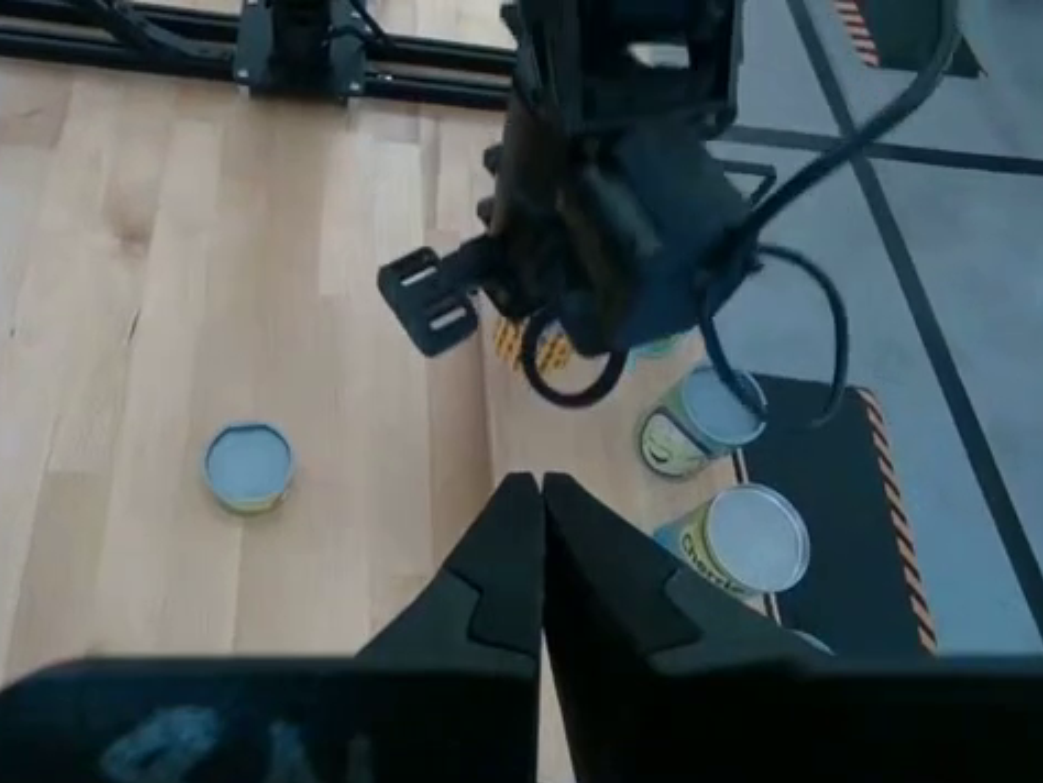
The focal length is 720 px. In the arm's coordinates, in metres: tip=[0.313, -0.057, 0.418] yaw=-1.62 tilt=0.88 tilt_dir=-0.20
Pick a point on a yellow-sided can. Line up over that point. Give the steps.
Yellow-sided can: at (740, 539)
Going straight down, the gripper lands at: (354, 720)
Gap right in the image ≈ 0.220 m
Gap up in the image ≈ 0.096 m
Image right, in the arm's axes = (cos(yaw), sin(yaw)) = (cos(-1.62), sin(-1.62)) = (-0.049, -0.999)
Image up, in the arm's axes = (-sin(yaw), cos(yaw)) = (0.999, -0.049)
Move = gap right × image right + gap up × image up = 0.220 × (-0.049, -0.999) + 0.096 × (0.999, -0.049) = (0.085, -0.224) m
Goal = tip + move = (0.313, -0.057) + (0.085, -0.224) = (0.398, -0.281) m
Length of the move = √(0.085² + (-0.224)²) = 0.240 m
Lined up to begin with (within 0.02 m)? 0.240 ≥ 0.02, so no
